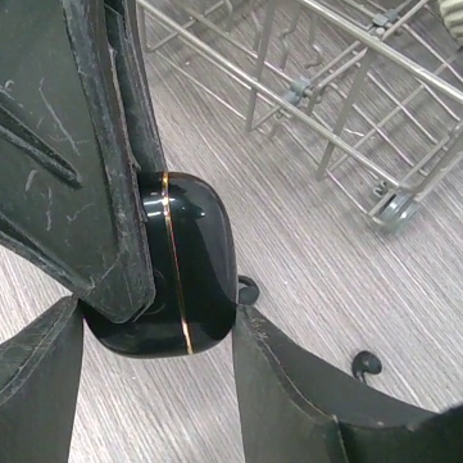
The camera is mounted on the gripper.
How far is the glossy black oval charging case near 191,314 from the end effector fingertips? roughly 2.0 centimetres
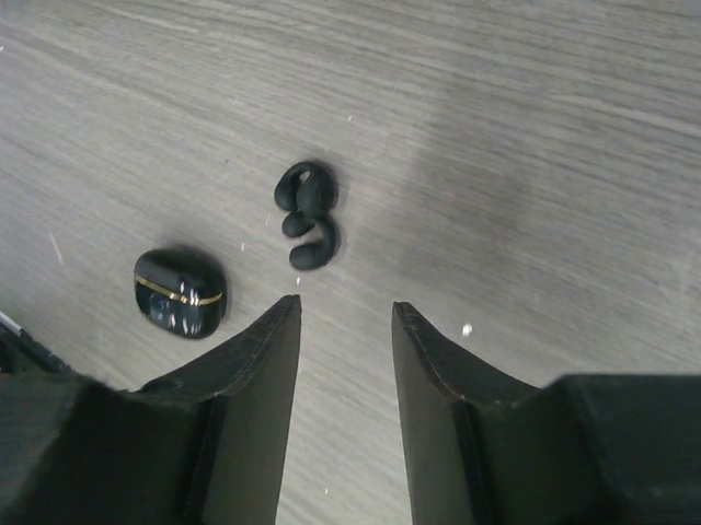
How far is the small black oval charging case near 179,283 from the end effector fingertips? roughly 10.3 centimetres
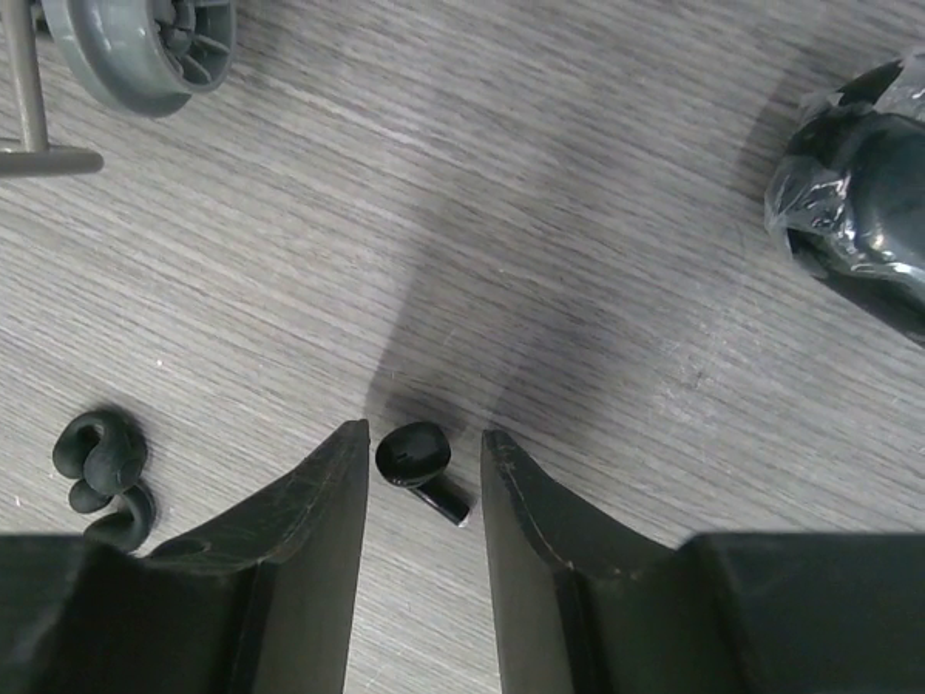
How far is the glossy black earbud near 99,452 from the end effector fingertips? roughly 9.1 centimetres
